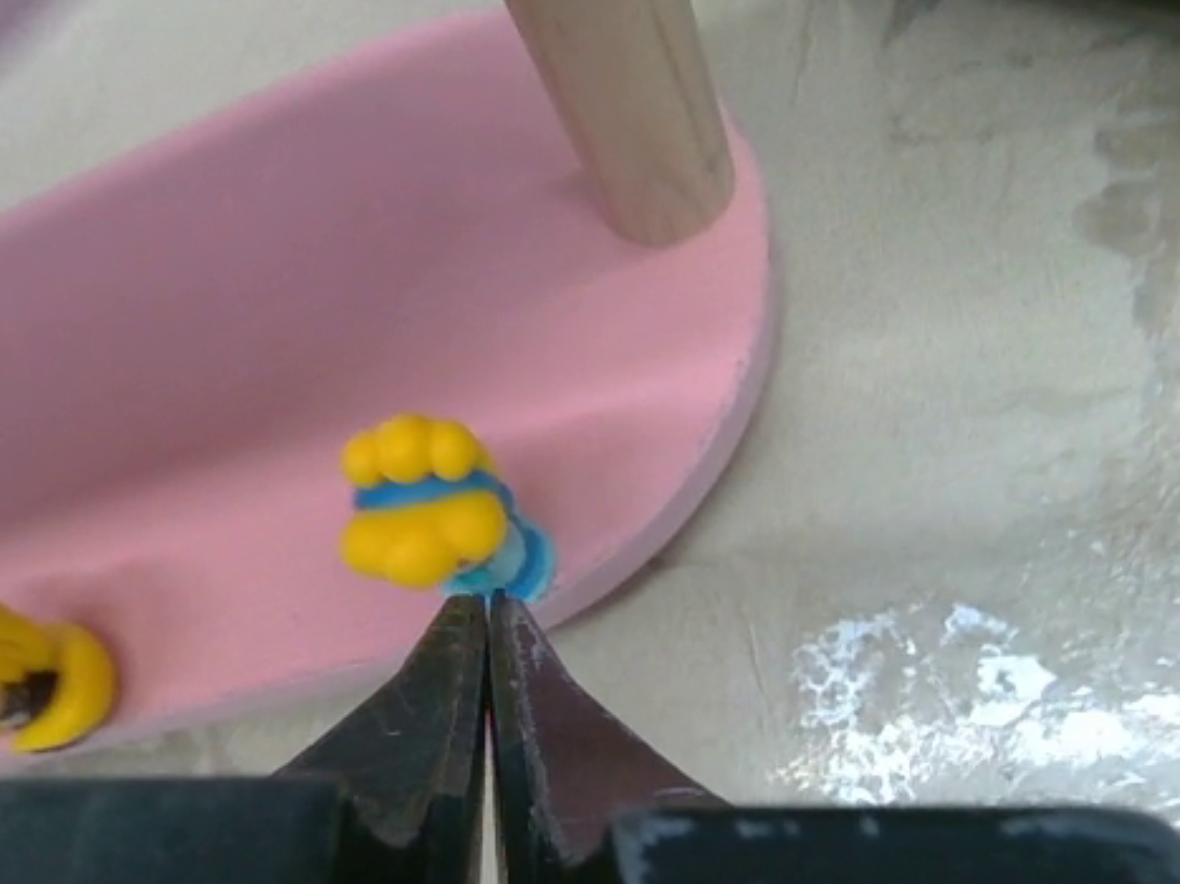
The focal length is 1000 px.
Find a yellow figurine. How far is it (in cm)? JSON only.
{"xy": [438, 521], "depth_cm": 16.7}
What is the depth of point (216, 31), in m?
0.358
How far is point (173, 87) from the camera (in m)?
0.356
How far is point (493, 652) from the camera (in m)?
0.116
